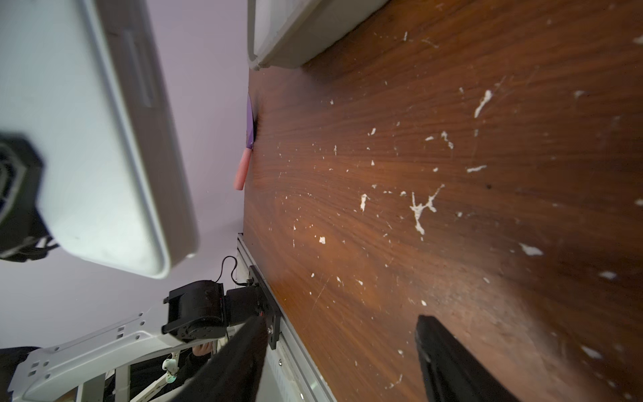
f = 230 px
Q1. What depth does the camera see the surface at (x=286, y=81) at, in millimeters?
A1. 355

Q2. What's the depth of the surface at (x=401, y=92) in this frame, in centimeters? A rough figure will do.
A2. 16

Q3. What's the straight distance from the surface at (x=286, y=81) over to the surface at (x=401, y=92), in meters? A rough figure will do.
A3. 0.25

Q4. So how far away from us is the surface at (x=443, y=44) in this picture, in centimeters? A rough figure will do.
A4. 13

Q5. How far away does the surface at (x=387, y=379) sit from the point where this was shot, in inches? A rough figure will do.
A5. 7

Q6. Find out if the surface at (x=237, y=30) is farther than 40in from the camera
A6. no

